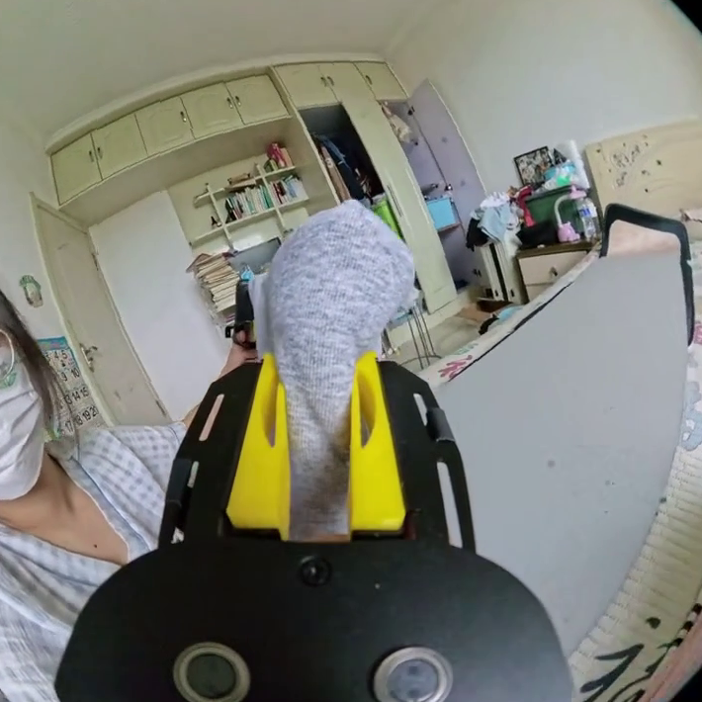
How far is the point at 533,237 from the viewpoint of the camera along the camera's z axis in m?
1.776

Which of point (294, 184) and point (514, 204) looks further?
point (294, 184)

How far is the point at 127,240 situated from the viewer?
2.157 meters

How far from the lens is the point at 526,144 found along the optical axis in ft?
5.922

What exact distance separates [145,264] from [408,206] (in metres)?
2.745

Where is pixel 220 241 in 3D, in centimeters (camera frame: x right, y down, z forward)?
(-131.9, -114.3, 253.3)

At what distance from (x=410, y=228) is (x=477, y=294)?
1.152 metres

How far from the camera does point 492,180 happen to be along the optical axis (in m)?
2.290

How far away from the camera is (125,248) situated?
7.087ft

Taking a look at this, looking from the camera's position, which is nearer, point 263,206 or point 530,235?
point 530,235

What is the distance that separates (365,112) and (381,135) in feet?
1.018

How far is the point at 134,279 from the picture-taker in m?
2.245

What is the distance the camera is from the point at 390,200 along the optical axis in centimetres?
244.0

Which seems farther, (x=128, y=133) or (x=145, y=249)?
(x=145, y=249)

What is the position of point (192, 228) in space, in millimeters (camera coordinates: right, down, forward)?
(-1613, -1284, 2411)

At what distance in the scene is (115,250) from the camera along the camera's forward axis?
2117mm

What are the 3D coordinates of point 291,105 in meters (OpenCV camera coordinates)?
(-0.488, -2.325, 1.979)

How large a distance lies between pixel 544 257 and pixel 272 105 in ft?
8.906

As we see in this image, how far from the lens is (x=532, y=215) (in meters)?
1.780

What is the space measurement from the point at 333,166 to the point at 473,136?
4.799 feet

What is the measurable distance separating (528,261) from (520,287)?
0.275 metres
